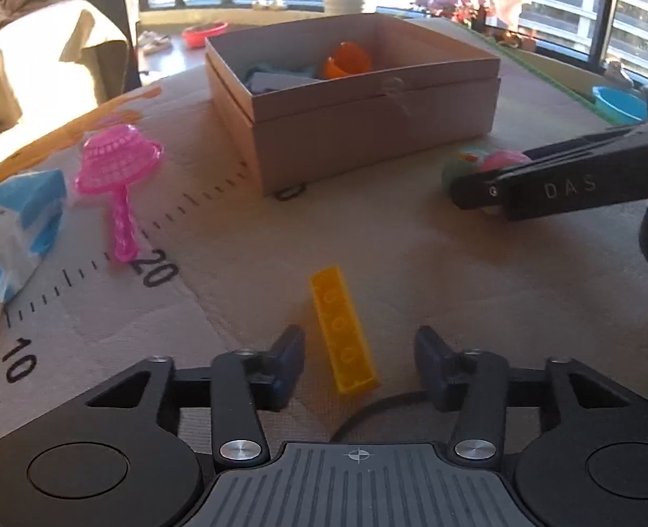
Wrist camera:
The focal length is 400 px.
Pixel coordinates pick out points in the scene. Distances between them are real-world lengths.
(1) How far does the spot at <242, 175> sit from the spot at <550, 131>? Round it.
Solution: ~11 in
(2) Taking depth into account, what's the distance between the spot at <143, 25> and the spot at <207, 229>? Round it.
Solution: ~155 in
(3) Which is the closer of the two, the spot at <351, 2> or the spot at <366, 80>?
Solution: The spot at <366, 80>
(4) What distance separates the spot at <270, 399> from the camera? Round it.
Solution: ~4 in
(5) depth from camera for the spot at <550, 131>
Round it.
Solution: ~12 in
(6) Is the spot at <143, 25> nearer to the camera than the spot at <207, 229>, or the other way round?
Solution: The spot at <207, 229>
(7) How far away does the spot at <242, 175> sit from the point where this was shot? Round it.
Solution: ~11 in
(8) What's the spatial distance between the spot at <351, 2> and the spot at <270, 399>? Round it.
Solution: ~82 in
